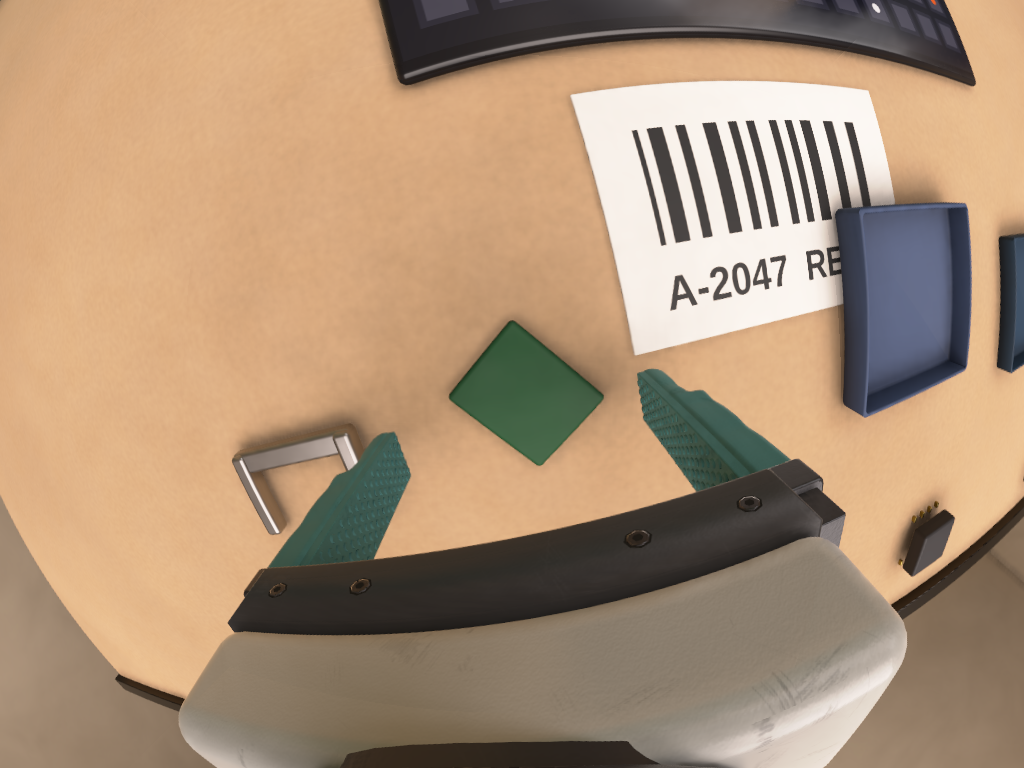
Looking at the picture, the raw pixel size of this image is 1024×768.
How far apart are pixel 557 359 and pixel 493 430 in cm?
4.7

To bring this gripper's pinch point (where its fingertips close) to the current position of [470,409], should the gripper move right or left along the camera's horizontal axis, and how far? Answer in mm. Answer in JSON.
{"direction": "left", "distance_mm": 23}

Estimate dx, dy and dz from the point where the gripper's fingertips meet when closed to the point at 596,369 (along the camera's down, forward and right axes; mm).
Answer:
(-26, 16, 38)

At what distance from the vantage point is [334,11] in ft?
0.473

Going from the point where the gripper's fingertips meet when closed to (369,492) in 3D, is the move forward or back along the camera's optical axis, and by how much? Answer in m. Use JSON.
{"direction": "back", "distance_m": 0.041}

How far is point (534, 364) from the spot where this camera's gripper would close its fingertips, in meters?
0.031

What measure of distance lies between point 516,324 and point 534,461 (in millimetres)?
70

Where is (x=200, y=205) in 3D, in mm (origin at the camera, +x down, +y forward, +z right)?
(-100, 174, -175)

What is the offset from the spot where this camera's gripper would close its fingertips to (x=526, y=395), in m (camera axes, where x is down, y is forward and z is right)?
(-0.014, 0.015, 0.004)

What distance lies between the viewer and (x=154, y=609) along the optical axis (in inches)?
10.97

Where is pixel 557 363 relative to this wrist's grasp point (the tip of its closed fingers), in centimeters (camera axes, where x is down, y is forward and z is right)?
(-2.9, 1.0, 1.8)

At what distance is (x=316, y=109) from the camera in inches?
6.39

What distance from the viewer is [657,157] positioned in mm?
168

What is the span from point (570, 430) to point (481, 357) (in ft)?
0.186

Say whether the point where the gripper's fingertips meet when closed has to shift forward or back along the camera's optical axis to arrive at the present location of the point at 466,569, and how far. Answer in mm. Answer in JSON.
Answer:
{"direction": "back", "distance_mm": 117}

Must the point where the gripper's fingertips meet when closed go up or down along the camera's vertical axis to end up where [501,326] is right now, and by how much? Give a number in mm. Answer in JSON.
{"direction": "up", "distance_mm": 46}

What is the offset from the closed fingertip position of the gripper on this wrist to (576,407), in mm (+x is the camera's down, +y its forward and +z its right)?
(-8, 17, 28)

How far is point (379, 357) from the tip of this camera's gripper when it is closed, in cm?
7.8

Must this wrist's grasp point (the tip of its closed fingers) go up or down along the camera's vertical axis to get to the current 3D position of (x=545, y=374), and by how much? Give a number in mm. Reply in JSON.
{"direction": "up", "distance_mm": 24}

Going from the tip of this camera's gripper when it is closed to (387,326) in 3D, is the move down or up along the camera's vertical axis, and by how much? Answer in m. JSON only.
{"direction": "up", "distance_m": 0.047}
